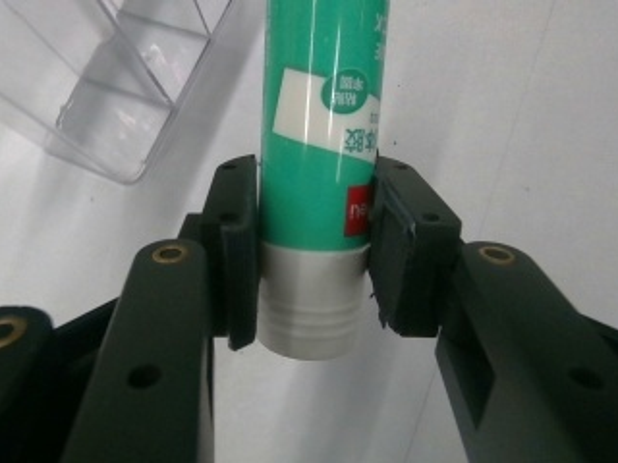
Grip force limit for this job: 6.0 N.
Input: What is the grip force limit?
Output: The grip force limit is 6.0 N.
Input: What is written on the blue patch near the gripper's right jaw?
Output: That patch is red, not blue.
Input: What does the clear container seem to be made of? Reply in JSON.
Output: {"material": "plastic"}
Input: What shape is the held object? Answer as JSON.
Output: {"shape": "cylinder"}
Input: Give me the depth of the green glue stick located at (323, 124).
Output: The green glue stick located at (323, 124) sits about 3in away.
